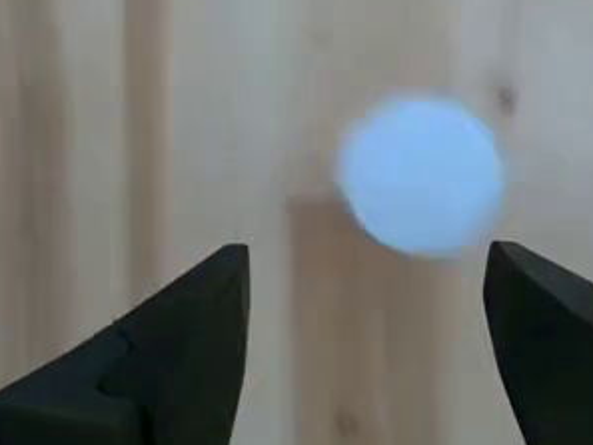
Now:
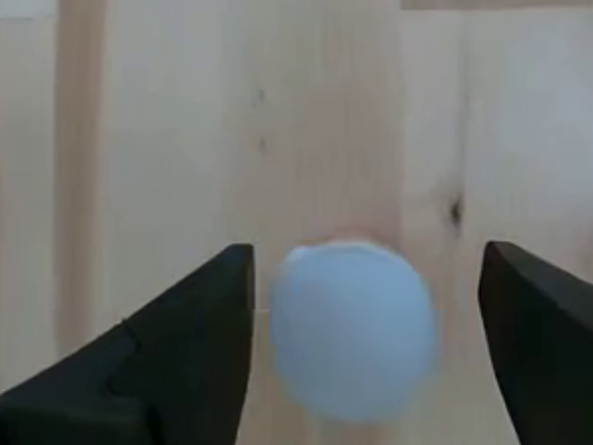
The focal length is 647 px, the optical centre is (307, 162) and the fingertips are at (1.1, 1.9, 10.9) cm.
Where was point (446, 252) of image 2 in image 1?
[496, 135]
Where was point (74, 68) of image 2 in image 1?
out of view
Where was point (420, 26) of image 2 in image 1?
out of view
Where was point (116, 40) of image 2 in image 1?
out of view
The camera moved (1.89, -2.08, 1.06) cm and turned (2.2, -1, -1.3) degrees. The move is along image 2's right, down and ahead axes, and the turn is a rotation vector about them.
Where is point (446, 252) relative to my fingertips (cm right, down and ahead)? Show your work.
In image 1: (496, 135)
Lens distortion: small
Corrected for the turn = (496, 135) rotated by (-2.2, 1, 1.3) degrees = (508, 164)
Shift in y = 164 - 252 = -88 px
Pixels from centre = 164 - 162 = 2 px
Depth = (focal length * move down - pixels from centre * move ahead) / shift = (647 * (-2.08) - 2 * 1.06) / (-88) = (-1345.76 - 2.12) / (-88) = -1347.88 / (-88) = 15.3 cm
Right of the camera = (x - centre x) * depth / focal length = (446 - 307) * 15.3 / 647 = 3.3 cm
Down from the camera = (y - centre y) * depth / focal length = (252 - 162) * 15.3 / 647 = 2.1 cm
Offset = (right, down, depth) - fingertips = (3.3, 2.1, 15.3) - (1.1, 1.9, 10.9) = (2.2, 0.2, 4.4) cm
Is that point where the fingertips would close? no
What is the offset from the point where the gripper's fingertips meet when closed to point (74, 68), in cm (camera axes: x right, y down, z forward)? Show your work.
In image 1: out of view, so can't triangulate
Depth by eye: about 16.5 cm
Right of the camera = (x - centre x) * depth / focal length = (74 - 307) * 16.5 / 647 = -5.9 cm
Down from the camera = (y - centre y) * depth / focal length = (68 - 162) * 16.5 / 647 = -2.4 cm
Offset = (right, down, depth) - fingertips = (-5.9, -2.4, 16.5) - (1.1, 1.9, 10.9) = (-7.0, -4.3, 5.6) cm
Is that point where the fingertips would close? no
